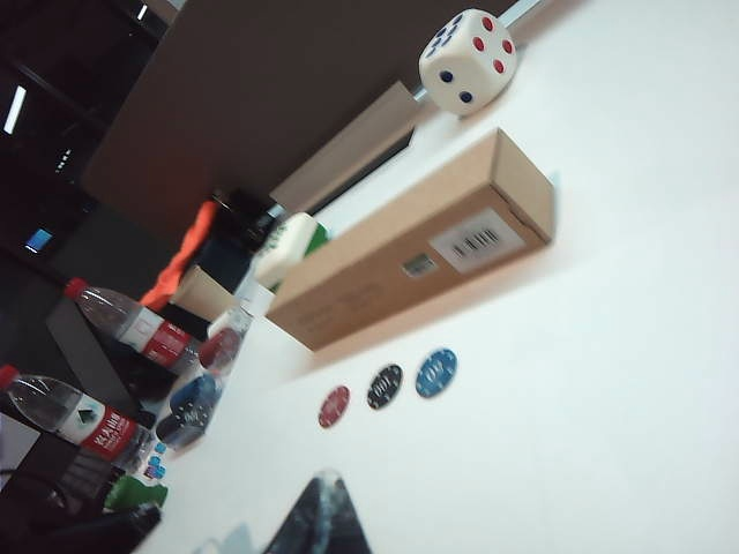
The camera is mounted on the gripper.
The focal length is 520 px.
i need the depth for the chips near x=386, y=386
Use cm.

Approximately 41.1 cm.

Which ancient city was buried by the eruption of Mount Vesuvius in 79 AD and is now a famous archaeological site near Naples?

The city was Pompeii.

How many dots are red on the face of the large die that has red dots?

Four

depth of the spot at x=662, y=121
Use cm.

Approximately 35.2 cm.

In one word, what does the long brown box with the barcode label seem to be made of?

Cardboard

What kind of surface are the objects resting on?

A plain white tabletop

